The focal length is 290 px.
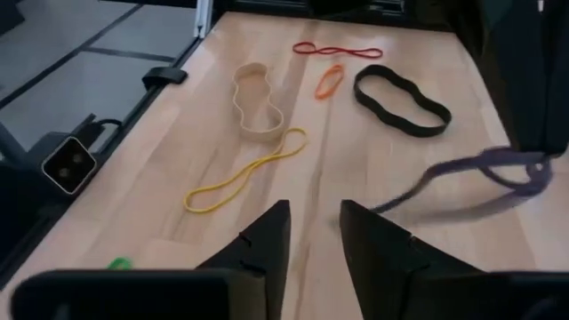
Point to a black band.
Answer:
(402, 100)

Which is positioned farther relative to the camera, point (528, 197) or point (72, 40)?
point (72, 40)

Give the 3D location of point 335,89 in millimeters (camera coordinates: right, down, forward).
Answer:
(65, -100, 395)

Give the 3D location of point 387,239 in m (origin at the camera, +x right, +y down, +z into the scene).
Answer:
(0.025, 0.019, 0.073)

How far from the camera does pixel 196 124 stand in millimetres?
350

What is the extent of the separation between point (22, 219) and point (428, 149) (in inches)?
16.19

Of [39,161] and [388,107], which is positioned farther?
[388,107]

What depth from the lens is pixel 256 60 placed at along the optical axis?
44.4 centimetres

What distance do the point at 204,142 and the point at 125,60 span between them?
1.991 metres

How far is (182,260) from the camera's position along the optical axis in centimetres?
24.1

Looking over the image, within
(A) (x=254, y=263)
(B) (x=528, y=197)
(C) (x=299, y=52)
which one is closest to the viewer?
(A) (x=254, y=263)

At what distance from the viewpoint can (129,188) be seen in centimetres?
28.8

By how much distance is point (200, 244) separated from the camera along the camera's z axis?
0.250 metres

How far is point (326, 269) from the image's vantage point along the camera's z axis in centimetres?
23.7

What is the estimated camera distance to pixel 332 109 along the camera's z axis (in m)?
0.368

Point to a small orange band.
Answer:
(329, 80)

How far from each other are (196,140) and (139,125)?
7.9cm

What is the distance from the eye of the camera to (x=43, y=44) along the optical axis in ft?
6.844

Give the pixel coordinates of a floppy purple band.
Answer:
(485, 164)

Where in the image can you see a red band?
(336, 51)

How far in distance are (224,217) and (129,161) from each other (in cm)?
13.2
